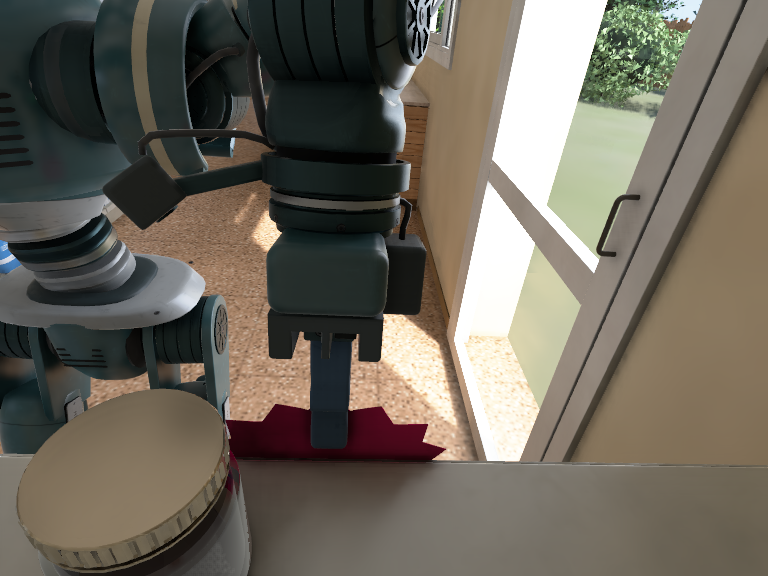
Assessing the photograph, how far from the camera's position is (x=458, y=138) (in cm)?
215.4

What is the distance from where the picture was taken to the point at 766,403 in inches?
19.95

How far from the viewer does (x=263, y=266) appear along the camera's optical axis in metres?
2.582

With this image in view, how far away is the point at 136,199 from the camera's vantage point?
17.2cm

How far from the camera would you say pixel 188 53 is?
388mm

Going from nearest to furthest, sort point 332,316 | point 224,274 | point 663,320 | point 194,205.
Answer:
point 332,316 → point 663,320 → point 224,274 → point 194,205

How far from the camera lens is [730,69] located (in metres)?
0.556

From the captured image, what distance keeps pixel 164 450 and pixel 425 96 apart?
11.706 feet

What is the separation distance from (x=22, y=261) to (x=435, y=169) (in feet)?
8.035

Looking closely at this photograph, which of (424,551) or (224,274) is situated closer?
(424,551)

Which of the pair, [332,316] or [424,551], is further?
[424,551]

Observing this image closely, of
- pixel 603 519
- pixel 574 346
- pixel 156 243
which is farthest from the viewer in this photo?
pixel 156 243

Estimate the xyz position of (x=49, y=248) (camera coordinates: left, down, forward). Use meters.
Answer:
(0.443, -0.052, 0.560)

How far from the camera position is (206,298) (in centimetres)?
71.1

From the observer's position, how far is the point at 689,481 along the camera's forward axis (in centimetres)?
26.6

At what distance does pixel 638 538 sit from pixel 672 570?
19 millimetres

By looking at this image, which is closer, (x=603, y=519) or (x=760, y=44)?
(x=603, y=519)

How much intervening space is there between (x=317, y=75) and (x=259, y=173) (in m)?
0.048

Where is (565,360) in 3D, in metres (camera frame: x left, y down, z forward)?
(-0.406, 0.162, 0.945)

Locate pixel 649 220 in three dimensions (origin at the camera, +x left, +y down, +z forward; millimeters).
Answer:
(-442, -112, 704)

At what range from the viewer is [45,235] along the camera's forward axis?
0.544 metres

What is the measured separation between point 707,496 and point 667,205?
1.751 ft

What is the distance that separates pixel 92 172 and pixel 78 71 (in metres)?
0.104
